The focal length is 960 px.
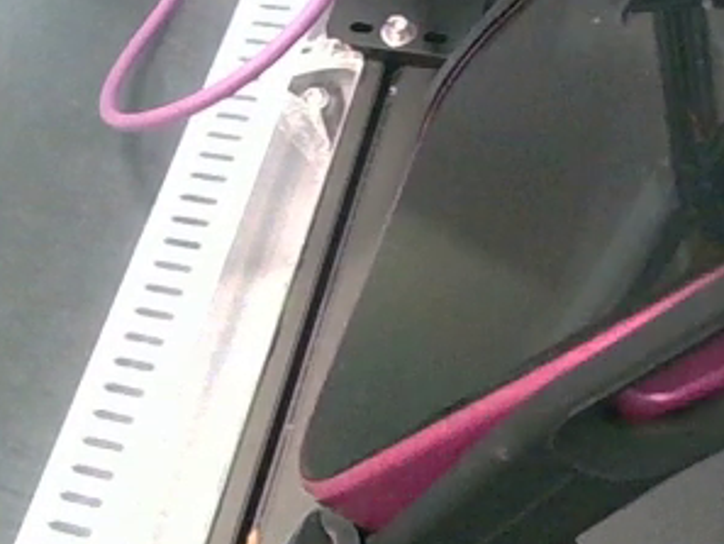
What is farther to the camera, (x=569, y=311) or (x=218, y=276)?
(x=218, y=276)

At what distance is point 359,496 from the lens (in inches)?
3.21

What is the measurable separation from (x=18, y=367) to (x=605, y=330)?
0.369 metres

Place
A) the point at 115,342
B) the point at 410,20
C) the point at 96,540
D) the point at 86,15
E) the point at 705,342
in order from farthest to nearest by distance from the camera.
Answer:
the point at 86,15
the point at 410,20
the point at 115,342
the point at 96,540
the point at 705,342

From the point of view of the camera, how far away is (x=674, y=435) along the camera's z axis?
0.203 feet

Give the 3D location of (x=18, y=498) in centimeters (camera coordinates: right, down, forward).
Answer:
(-13.0, 8.6, 37.2)

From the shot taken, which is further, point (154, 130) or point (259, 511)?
point (154, 130)

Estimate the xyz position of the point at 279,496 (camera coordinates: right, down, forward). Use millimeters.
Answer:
(-30, 83, 361)

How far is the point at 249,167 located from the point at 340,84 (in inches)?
2.24

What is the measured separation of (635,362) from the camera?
62 mm

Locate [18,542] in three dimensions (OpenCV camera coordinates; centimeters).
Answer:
(-12.8, 10.0, 36.4)

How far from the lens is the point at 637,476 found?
0.212 feet

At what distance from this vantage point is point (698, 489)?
340 mm

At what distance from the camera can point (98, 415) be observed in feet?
1.254

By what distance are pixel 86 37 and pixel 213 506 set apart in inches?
9.63

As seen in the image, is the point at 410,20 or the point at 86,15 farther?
the point at 86,15

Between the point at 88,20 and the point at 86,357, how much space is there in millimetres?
182

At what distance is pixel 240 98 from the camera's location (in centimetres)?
44.3

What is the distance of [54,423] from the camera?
0.384 m

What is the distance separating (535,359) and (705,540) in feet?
0.977

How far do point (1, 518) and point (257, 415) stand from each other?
0.337 ft

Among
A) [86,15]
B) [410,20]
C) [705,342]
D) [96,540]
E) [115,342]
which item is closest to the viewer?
[705,342]

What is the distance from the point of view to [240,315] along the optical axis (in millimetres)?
394
